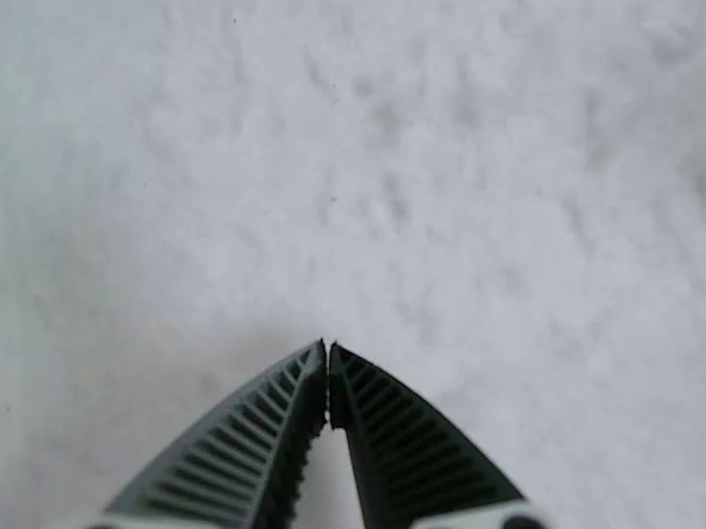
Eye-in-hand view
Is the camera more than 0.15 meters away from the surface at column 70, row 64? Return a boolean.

true

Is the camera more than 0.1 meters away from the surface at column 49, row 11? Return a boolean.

true

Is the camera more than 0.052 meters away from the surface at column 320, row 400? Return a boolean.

true

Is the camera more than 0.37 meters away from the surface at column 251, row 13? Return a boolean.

false

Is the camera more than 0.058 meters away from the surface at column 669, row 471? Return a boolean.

true

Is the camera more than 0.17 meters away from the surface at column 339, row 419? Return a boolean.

false

